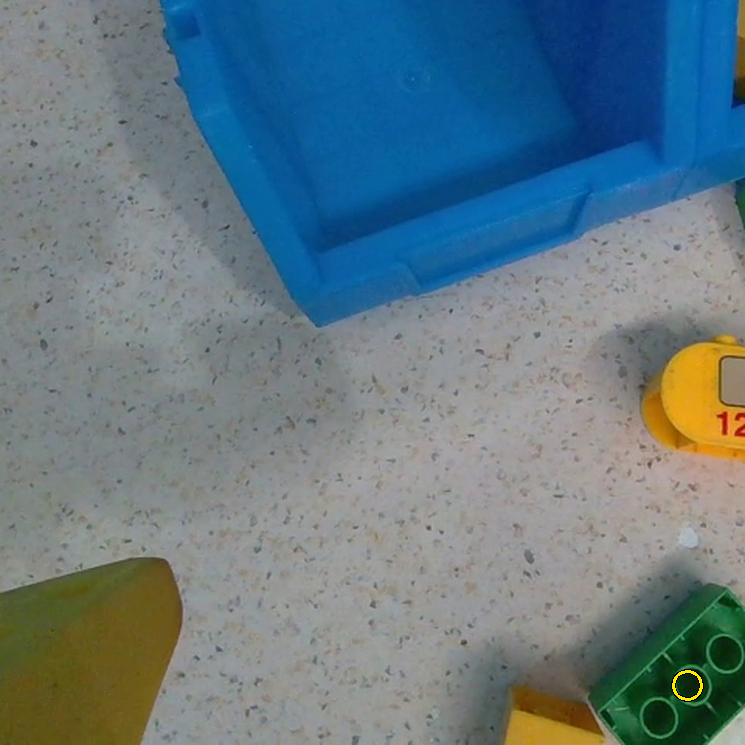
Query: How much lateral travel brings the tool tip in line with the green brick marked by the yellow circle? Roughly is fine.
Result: Right by 0.08 meters
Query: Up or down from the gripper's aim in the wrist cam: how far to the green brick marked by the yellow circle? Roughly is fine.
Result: Down by 0.12 meters
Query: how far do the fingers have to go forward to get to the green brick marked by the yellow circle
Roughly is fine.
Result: 0.07 meters
